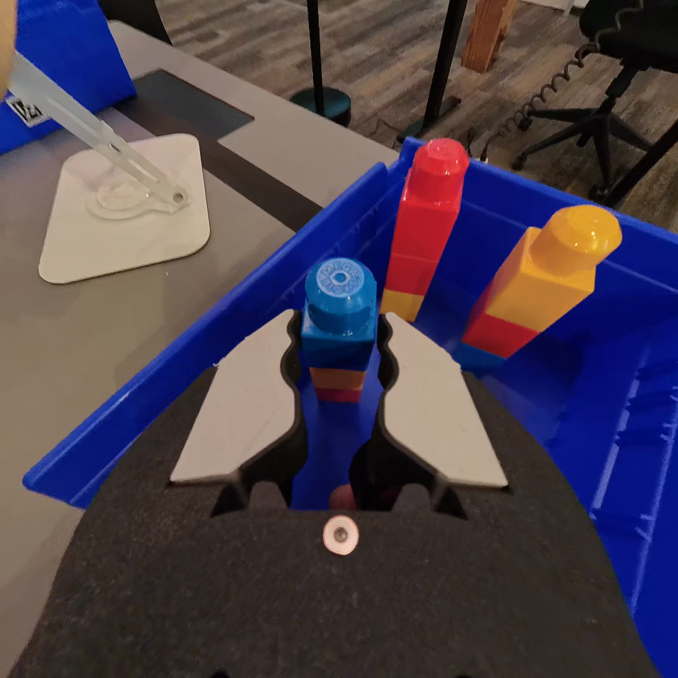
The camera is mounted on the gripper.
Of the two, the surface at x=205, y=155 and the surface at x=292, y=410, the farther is the surface at x=205, y=155.
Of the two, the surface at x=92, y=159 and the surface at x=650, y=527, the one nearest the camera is the surface at x=650, y=527.
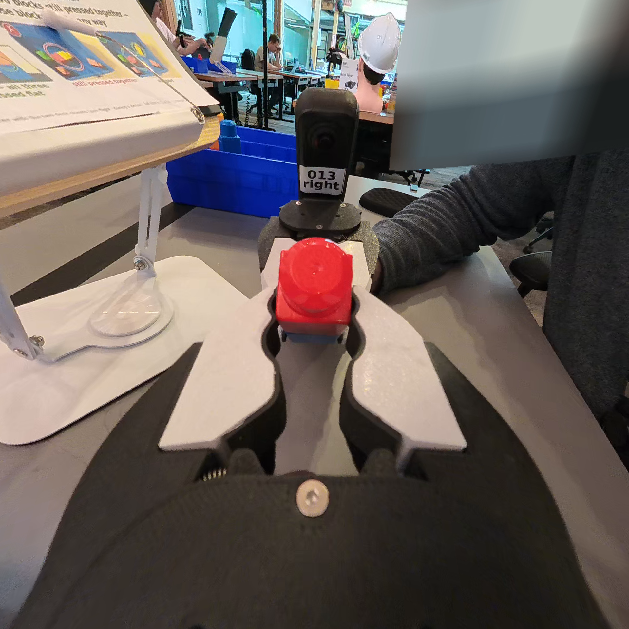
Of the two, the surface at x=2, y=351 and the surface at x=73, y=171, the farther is the surface at x=2, y=351.
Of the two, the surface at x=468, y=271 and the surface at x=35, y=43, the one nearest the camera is the surface at x=35, y=43.
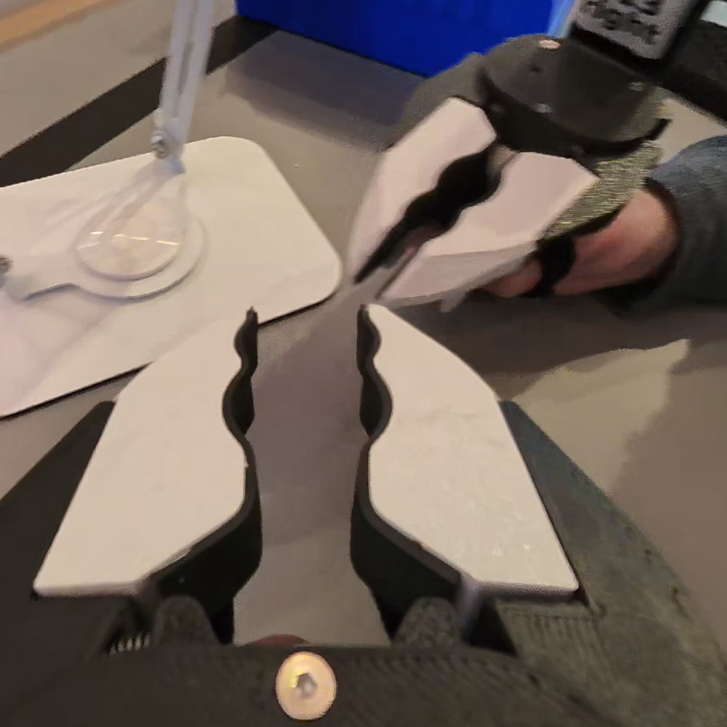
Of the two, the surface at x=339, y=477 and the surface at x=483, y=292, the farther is the surface at x=483, y=292.
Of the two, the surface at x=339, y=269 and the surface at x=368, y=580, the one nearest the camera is the surface at x=368, y=580.
